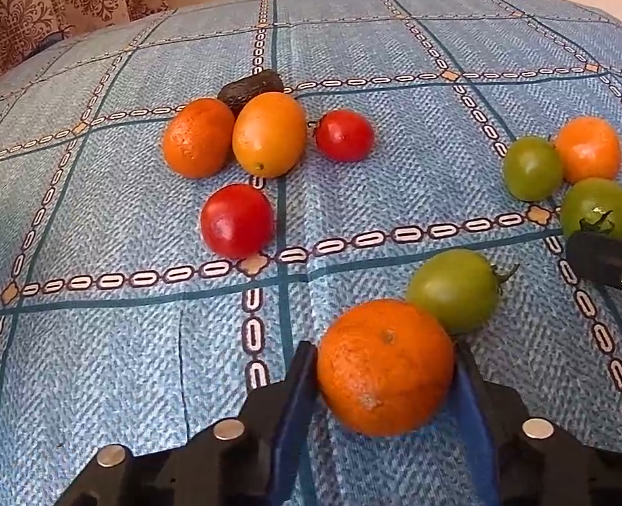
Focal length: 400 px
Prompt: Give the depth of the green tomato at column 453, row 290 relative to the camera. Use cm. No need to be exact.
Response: 12 centimeters.

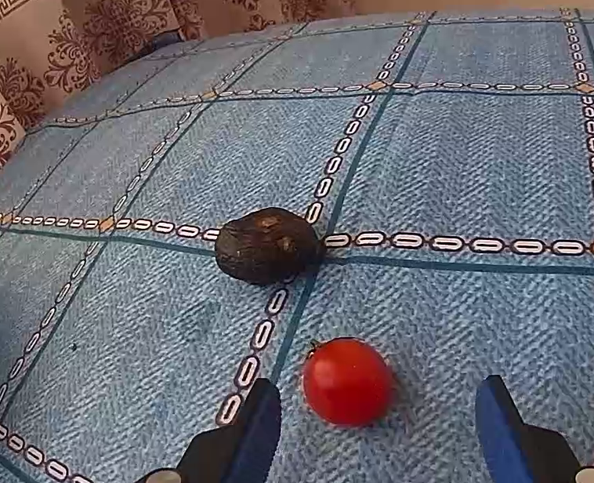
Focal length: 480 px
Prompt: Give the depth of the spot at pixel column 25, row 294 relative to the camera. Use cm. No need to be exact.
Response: 25 centimeters.

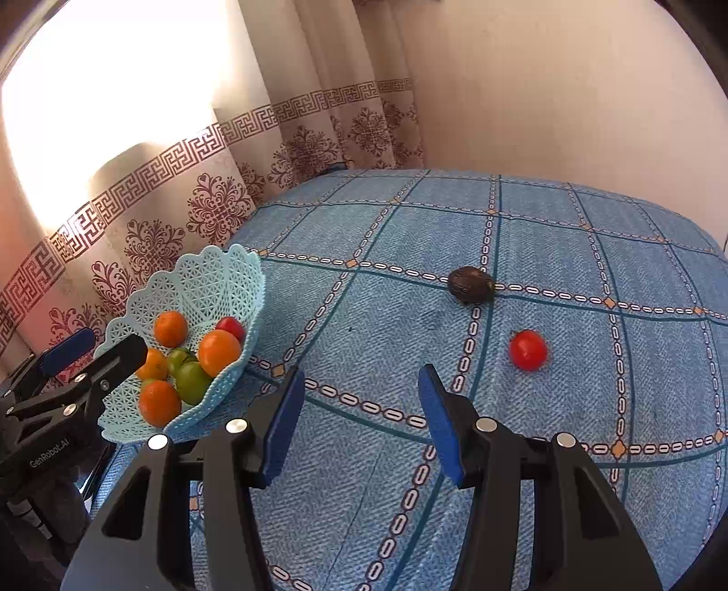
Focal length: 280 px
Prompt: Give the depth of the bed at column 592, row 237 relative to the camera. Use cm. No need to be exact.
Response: 23 centimeters.

